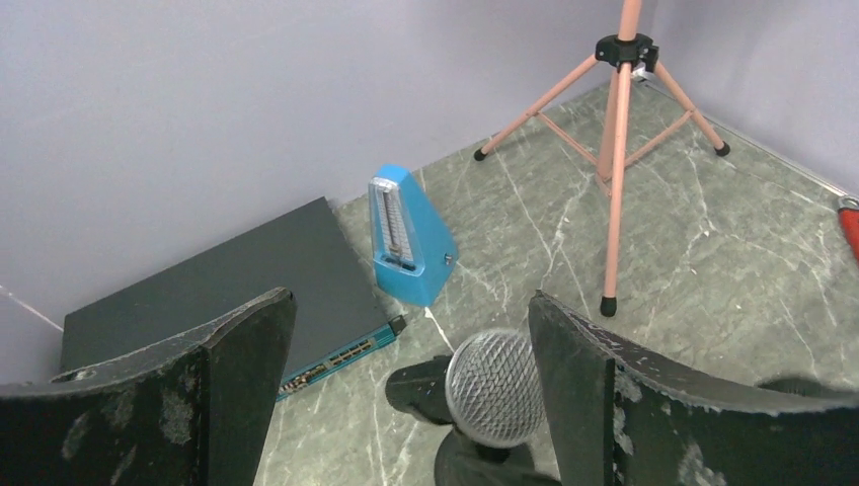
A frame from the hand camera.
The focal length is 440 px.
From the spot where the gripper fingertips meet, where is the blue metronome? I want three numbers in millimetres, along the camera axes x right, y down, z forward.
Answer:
(-10, -7, 431)
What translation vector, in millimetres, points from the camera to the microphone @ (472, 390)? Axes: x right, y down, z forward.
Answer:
(20, 65, 196)
